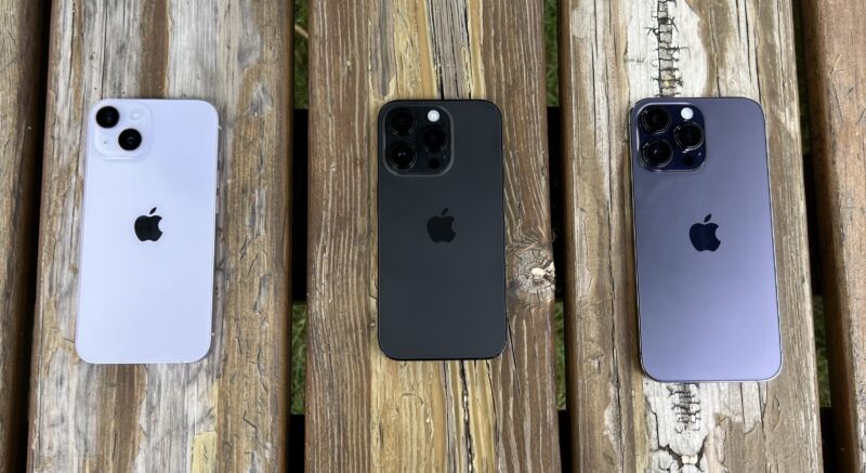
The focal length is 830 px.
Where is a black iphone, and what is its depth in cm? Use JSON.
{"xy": [441, 231], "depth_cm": 46.7}
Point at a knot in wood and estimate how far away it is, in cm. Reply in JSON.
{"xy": [533, 273], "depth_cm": 46.9}
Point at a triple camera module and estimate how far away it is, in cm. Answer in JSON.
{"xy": [417, 140], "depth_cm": 47.1}
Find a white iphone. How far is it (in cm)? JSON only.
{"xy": [147, 233], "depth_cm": 46.7}
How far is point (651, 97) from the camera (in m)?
0.481
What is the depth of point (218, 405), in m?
0.464
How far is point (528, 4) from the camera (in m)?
0.485
